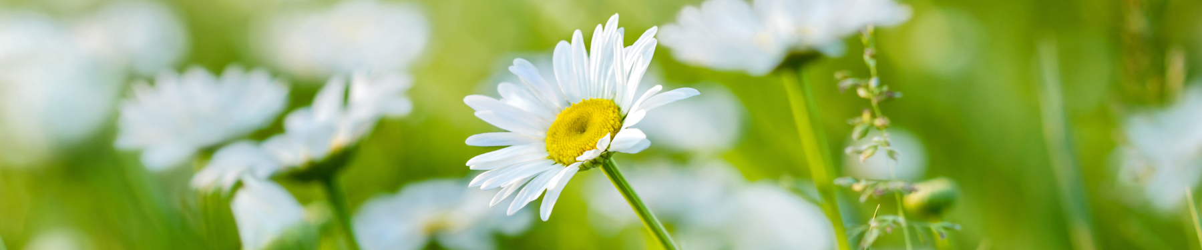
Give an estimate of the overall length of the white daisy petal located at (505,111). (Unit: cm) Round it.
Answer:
around 2 centimeters
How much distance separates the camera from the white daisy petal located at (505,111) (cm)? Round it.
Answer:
That's 17 centimeters.
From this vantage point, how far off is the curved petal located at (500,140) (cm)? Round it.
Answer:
Roughly 17 centimeters.
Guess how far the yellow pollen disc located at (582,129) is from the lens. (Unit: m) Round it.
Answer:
It's roughly 0.17 meters from the lens.
